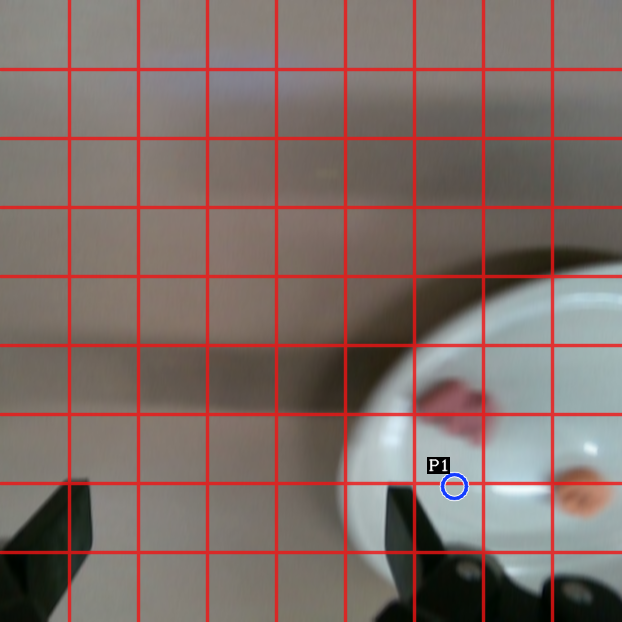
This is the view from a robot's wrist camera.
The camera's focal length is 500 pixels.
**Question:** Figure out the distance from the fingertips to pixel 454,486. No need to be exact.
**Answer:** 13 centimetres

